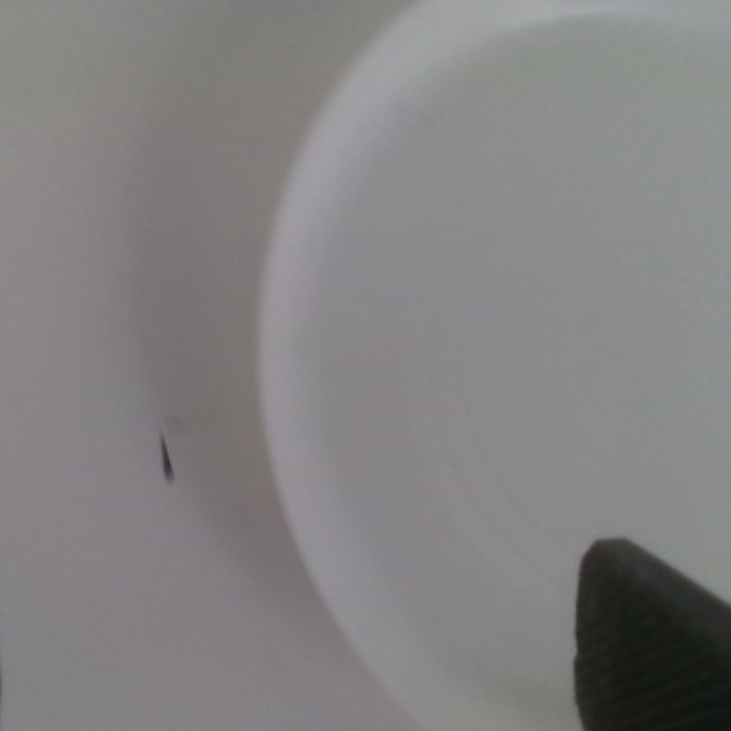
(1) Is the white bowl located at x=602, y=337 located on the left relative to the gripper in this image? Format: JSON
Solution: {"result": false}
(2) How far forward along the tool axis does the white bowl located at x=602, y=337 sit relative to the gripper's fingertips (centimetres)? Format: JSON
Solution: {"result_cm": 12.0}
